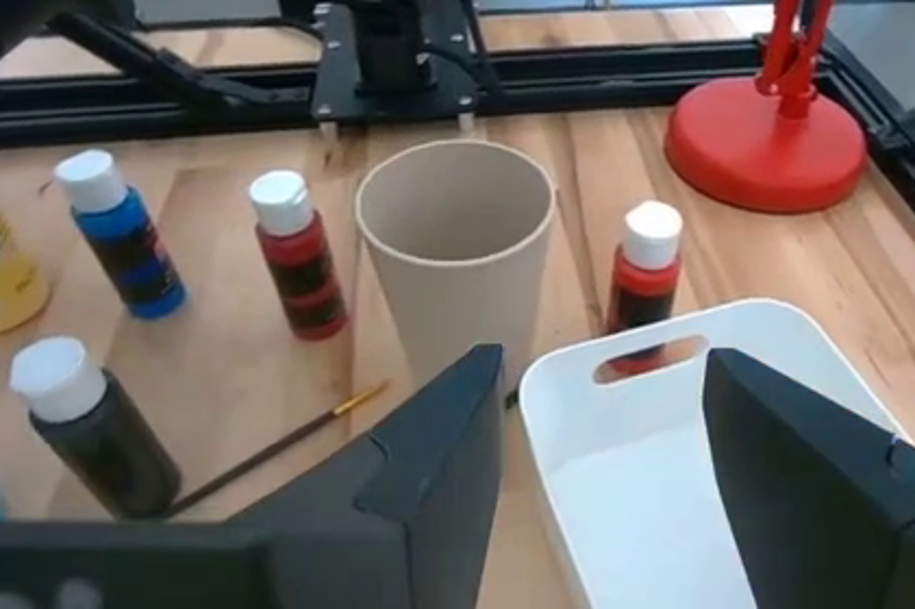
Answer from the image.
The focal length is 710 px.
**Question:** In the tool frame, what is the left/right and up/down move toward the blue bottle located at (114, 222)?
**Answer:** 241 millimeters left; 45 millimeters down

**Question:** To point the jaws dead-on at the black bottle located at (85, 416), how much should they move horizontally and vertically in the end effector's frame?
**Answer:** 195 millimeters left; 91 millimeters down

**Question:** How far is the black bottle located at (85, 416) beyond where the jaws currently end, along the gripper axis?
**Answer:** 144 millimeters

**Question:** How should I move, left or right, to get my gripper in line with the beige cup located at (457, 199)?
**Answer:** Left

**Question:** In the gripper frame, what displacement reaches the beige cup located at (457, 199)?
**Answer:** 57 millimeters left; 28 millimeters down; 242 millimeters forward

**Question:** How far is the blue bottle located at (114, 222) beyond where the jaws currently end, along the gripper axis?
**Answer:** 259 millimeters

